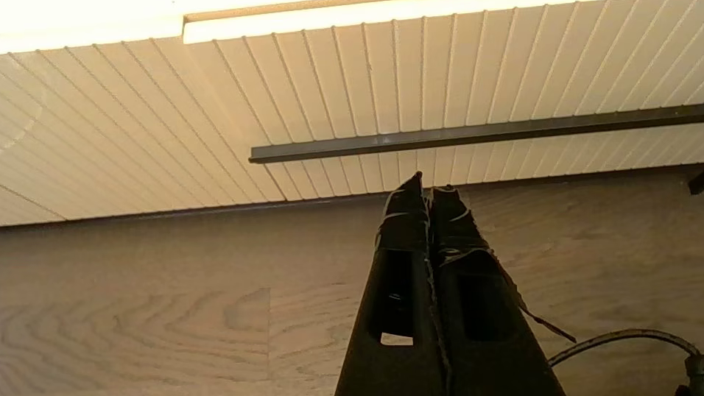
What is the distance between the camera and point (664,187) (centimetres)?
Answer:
68.5 centimetres.
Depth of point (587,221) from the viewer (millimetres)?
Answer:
675 millimetres.
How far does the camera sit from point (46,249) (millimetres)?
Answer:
776 millimetres.
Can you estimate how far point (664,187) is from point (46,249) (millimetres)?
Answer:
954 millimetres.
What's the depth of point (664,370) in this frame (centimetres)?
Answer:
58.3 centimetres.
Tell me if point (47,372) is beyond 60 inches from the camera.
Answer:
No.
